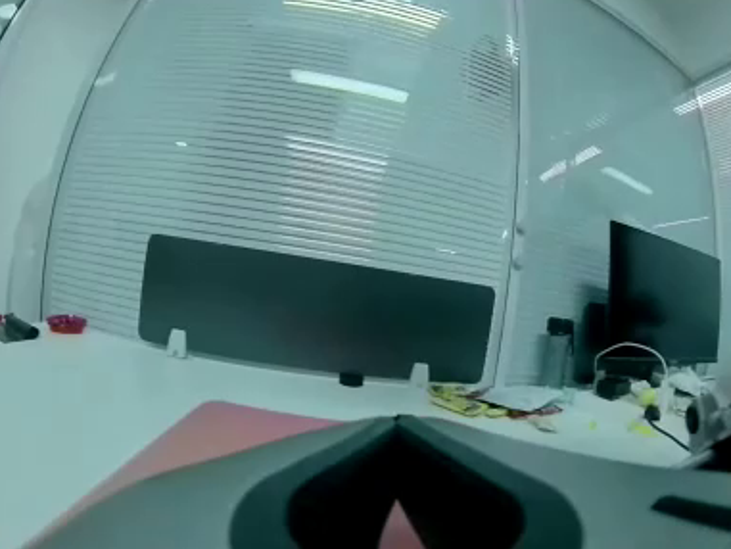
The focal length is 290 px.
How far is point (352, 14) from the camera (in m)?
0.652
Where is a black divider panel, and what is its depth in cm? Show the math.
Pixel: (313, 310)
Edge pixels: (306, 368), (323, 260)
Size in pixels = √((323 − 306)² + (368 − 260)²) = 109 px
Real size ≈ 23.3 cm
Distance from the camera = focal length × real size / size in pixels = 290 × 23.3 / 109 = 62.0 cm
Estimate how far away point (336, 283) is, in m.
0.598
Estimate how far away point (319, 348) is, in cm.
59.1
